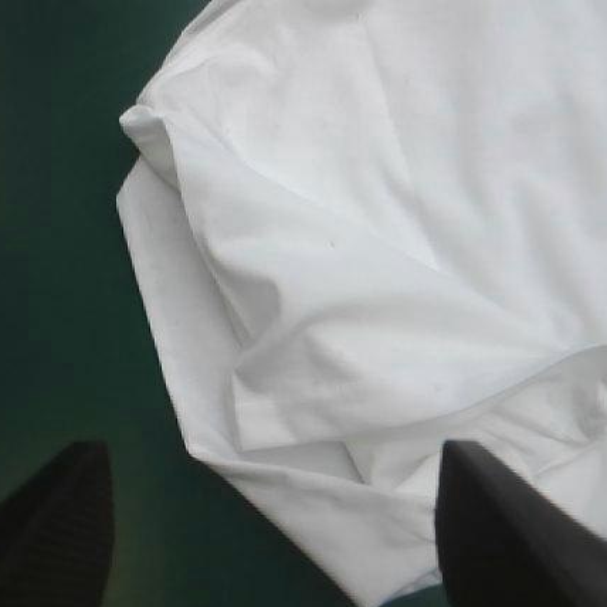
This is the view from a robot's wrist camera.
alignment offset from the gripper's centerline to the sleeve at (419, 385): 0.056 metres to the right and 0.052 metres down
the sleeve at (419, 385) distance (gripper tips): 0.159 metres
